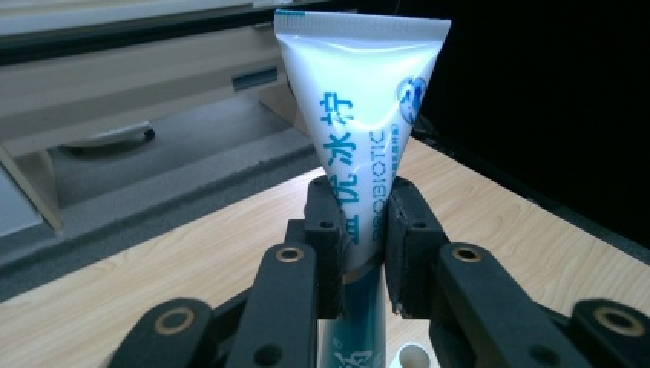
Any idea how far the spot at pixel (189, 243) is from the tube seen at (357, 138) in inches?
15.3 in.

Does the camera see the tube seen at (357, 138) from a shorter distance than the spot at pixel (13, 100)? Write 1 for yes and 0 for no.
1

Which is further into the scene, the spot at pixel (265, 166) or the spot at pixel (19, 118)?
The spot at pixel (265, 166).

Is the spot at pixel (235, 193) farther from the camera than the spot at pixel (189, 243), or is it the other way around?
The spot at pixel (235, 193).

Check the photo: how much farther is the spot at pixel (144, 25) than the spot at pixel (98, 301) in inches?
21.2 in.

